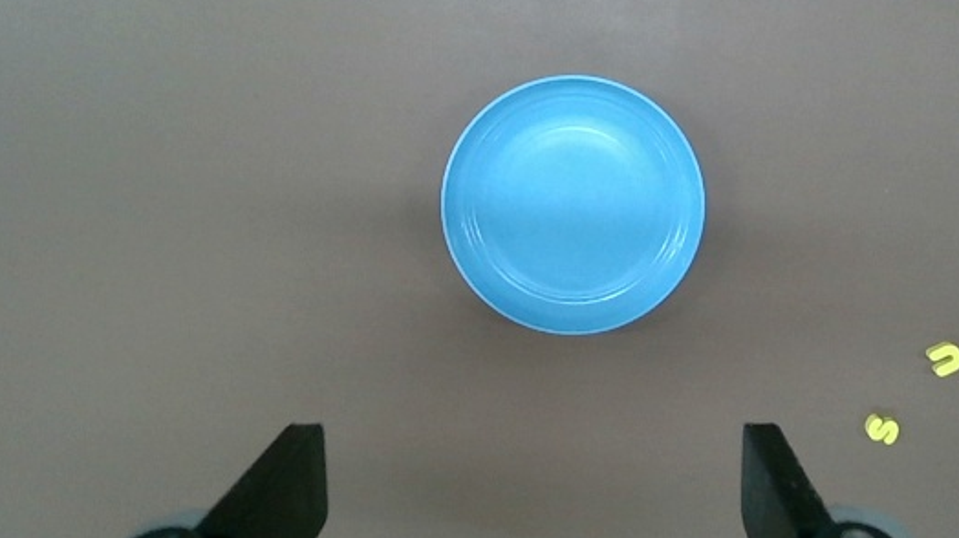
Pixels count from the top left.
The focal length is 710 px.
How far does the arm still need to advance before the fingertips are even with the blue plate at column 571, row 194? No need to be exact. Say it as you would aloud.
Three hundred eighty-seven millimetres.

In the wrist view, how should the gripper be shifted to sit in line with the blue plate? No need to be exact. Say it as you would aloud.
Three millimetres right, then ten millimetres up.

